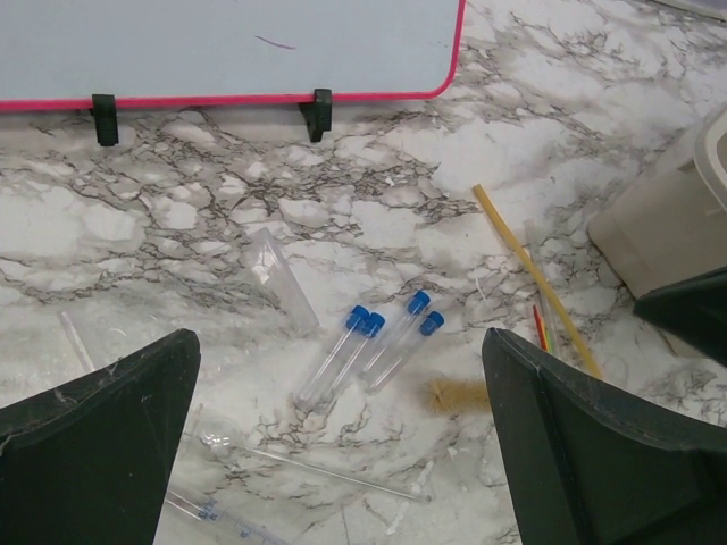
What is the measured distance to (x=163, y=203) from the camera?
0.34 meters

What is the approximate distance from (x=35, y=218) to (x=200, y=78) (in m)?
0.14

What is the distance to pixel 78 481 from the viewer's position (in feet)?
0.28

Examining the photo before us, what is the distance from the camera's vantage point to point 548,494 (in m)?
0.10

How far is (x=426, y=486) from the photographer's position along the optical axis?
1.153ft

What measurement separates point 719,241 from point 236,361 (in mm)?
374

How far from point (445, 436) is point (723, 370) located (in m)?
0.34

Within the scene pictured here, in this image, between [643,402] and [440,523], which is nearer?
[643,402]

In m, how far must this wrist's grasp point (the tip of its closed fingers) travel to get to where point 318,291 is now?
0.22

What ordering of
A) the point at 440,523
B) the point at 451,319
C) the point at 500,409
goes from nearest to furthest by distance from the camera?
the point at 500,409 → the point at 440,523 → the point at 451,319

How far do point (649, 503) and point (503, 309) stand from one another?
0.37 m

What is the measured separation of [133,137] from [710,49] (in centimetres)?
77.3

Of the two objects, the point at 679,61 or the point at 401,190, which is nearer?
the point at 401,190

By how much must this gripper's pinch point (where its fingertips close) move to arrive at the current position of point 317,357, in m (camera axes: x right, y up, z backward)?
(-0.027, -0.040, -0.201)

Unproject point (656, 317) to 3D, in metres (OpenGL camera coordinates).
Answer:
(0.176, -0.027, -0.292)

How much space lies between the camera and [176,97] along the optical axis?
1.104ft

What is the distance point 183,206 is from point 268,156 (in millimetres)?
78

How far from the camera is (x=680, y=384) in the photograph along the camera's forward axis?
0.47 m

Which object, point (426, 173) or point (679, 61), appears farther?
point (679, 61)

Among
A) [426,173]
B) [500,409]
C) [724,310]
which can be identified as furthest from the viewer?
[426,173]

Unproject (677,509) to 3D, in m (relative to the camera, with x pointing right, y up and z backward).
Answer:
(0.039, -0.030, -0.060)

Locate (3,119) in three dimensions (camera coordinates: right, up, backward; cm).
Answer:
(-23.5, 10.0, -32.1)

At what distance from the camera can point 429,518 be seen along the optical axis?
345 mm

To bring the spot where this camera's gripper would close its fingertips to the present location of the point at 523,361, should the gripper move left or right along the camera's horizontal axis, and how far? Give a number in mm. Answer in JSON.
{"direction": "right", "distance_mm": 44}

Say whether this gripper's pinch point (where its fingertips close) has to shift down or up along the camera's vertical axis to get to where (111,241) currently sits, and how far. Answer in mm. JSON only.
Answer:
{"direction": "up", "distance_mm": 41}

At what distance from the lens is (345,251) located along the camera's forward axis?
38.4 centimetres

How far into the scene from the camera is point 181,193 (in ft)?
1.15
